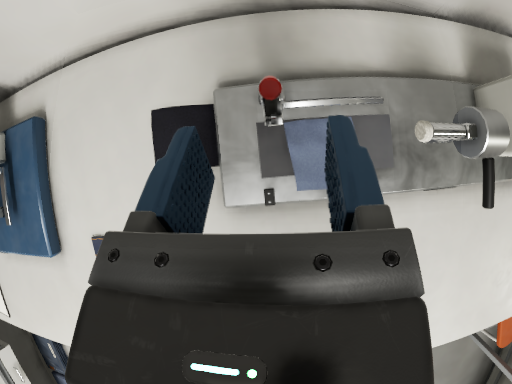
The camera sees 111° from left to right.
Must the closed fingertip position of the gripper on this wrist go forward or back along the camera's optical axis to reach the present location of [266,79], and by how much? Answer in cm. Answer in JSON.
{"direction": "forward", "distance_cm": 2.7}

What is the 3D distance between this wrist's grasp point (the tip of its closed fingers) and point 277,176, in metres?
0.244

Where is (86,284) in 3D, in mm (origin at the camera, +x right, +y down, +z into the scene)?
(-367, 200, 464)

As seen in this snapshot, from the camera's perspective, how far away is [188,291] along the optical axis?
0.202ft

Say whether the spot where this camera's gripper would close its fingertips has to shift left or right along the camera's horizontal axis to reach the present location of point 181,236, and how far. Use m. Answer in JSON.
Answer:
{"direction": "left", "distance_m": 0.026}

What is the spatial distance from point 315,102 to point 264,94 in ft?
0.505

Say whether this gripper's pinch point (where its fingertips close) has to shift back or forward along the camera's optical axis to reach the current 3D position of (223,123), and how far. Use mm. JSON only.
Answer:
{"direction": "forward", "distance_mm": 241}

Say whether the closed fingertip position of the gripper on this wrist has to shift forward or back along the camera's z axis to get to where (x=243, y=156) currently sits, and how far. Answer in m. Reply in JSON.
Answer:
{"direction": "forward", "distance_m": 0.244}

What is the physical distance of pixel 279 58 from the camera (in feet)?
1.247

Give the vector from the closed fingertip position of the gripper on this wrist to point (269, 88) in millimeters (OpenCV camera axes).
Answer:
(4, -45, 29)

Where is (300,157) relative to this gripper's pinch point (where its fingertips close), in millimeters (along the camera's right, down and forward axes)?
(58, -27, 235)

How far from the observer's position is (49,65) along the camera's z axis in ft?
1.345

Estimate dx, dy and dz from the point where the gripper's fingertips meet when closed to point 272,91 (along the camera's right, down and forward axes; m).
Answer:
(0.006, -0.043, 0.030)

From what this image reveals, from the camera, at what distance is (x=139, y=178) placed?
42.3cm

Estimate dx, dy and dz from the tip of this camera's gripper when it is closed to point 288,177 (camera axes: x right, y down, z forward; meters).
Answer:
(0.042, 0.001, 0.242)

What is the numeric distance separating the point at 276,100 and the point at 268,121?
1.9 centimetres

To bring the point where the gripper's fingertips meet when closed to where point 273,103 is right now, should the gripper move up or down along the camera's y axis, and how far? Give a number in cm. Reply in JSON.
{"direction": "up", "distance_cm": 5.3}

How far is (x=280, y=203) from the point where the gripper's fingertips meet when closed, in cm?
25.5

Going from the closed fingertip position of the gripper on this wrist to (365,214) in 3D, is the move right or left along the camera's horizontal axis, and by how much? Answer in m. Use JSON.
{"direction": "right", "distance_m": 0.028}
